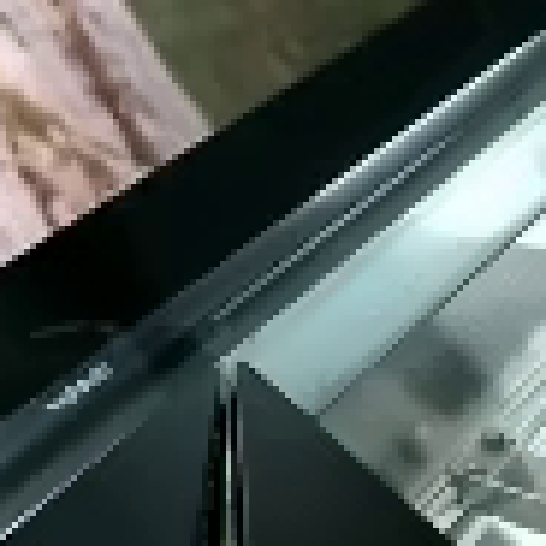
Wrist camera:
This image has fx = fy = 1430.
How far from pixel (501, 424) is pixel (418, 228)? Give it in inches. Approximately 3.3 in.
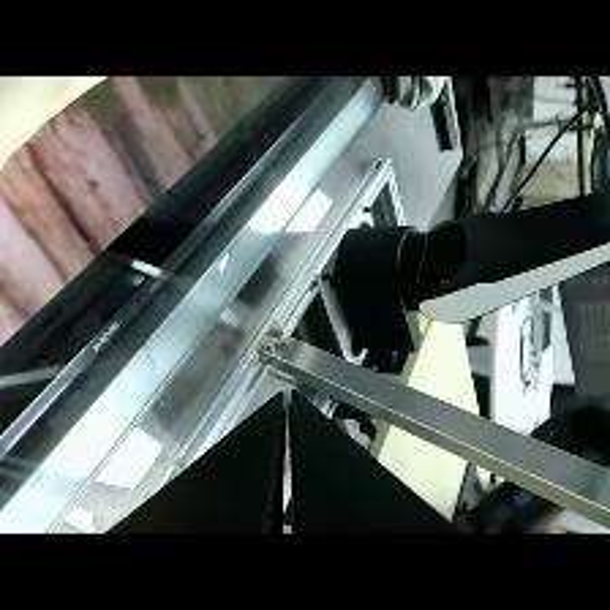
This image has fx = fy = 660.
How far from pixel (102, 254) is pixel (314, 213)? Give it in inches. Approximately 11.4 in.
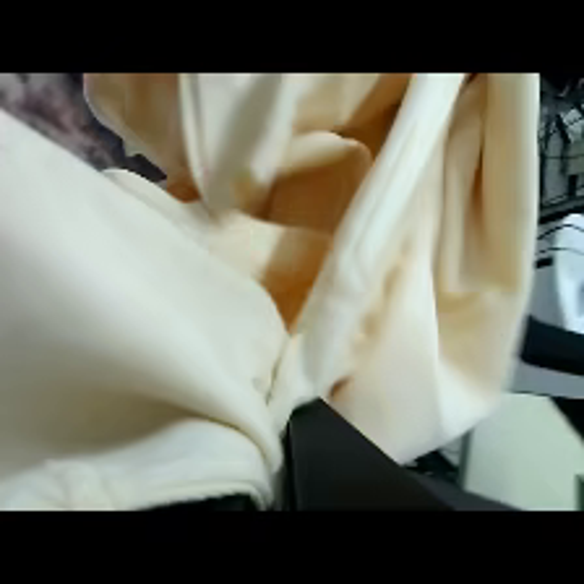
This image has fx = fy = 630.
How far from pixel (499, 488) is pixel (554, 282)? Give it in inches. Approximately 25.8 in.
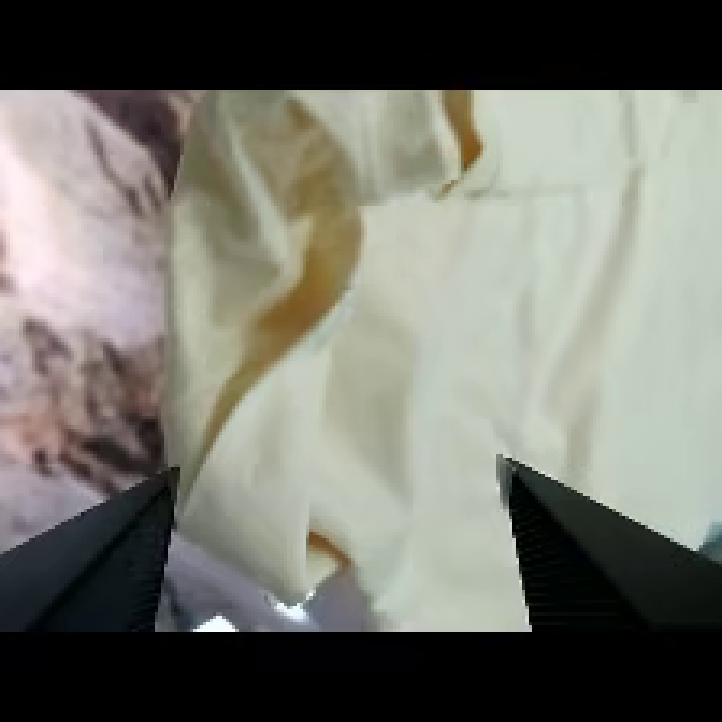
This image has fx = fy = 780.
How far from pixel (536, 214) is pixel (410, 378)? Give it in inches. Approximately 4.9 in.
